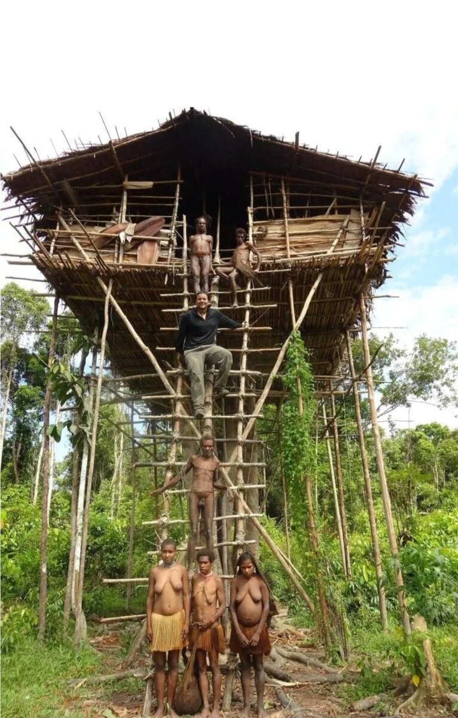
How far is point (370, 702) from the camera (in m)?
4.793
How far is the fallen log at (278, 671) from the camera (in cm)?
573.8
